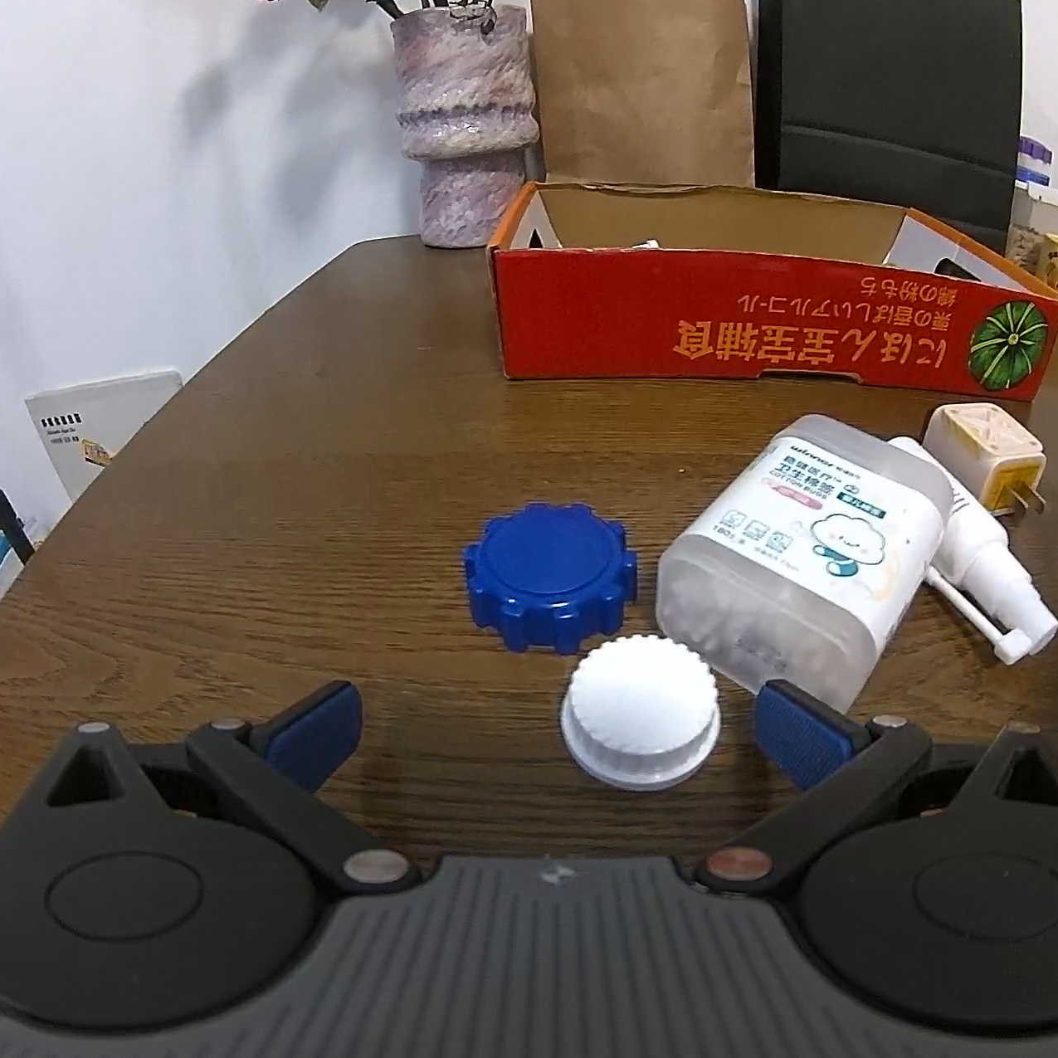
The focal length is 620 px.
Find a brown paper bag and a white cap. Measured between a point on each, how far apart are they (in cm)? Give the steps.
Brown paper bag: pixel (644, 78), depth ~ 45.6 cm
White cap: pixel (639, 714), depth ~ 14.4 cm
Gap in the image plane ~ 46.7 cm
Depth gap = 45.6 - 14.4 = 31.2 cm
Straight-line distance = sqrt(gap in the image plane**2 + depth gap**2) = sqrt(46.7**2 + 31.2**2) = 56.2 cm
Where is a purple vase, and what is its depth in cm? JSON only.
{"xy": [464, 75], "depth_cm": 41.8}
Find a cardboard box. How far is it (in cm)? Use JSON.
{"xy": [754, 280], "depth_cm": 26.6}
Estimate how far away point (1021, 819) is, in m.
0.056
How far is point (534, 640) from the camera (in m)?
0.177
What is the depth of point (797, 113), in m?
0.422
